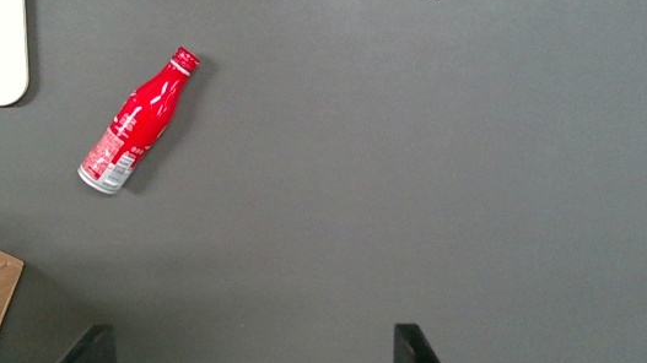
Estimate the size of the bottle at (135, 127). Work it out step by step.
Actual size ~ 18.5 cm
Edge pixels: (92, 187), (191, 53)
Size in pixels = sqrt((191 - 92)**2 + (187 - 53)**2) = 167 px
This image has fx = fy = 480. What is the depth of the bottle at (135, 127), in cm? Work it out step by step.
Distance from the camera = focal length * actual size / size in pixels = 480 * 18.5 / 167 = 53.2 cm
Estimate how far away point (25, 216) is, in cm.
57.9
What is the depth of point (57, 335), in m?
0.599
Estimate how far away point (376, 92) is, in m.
0.560
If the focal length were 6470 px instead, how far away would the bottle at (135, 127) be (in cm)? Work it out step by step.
Distance from the camera = focal length * actual size / size in pixels = 6470 * 18.5 / 167 = 716.7 cm
